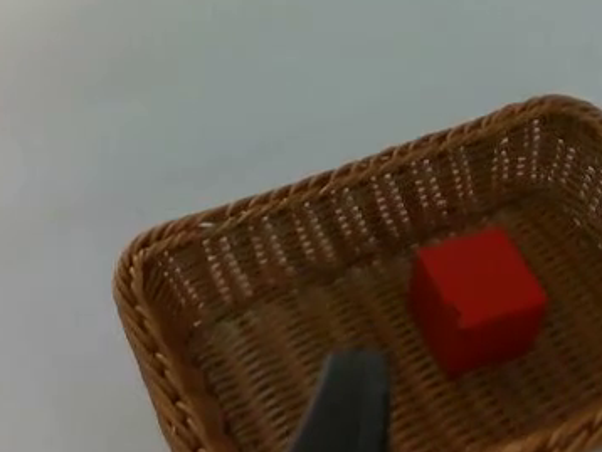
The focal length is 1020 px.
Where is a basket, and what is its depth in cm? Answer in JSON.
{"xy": [236, 296], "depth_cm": 54.1}
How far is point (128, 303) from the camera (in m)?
0.478
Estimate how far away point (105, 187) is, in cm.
61.0
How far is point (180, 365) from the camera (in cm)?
47.7
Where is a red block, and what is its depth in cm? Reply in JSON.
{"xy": [480, 301], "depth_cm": 49.1}
